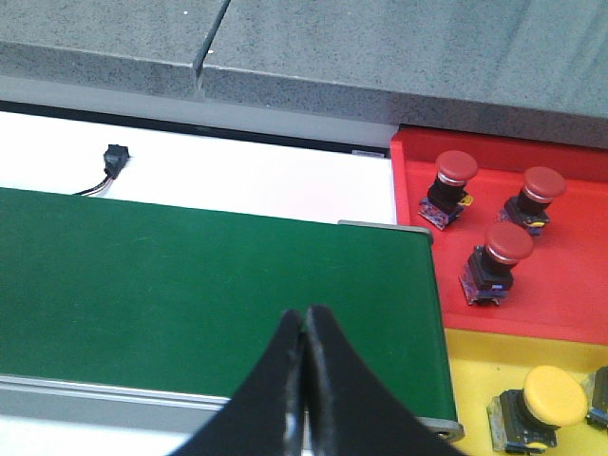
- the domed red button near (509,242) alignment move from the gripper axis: right: 16.0cm, down: 7.8cm
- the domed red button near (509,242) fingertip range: 30.2cm
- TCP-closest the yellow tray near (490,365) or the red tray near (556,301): the yellow tray
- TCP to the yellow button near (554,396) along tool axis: 13.7cm
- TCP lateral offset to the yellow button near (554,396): right: 15.2cm
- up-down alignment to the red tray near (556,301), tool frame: down: 15.1cm
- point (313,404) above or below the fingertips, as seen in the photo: below
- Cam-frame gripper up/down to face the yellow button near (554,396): down
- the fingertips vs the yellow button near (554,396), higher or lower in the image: higher
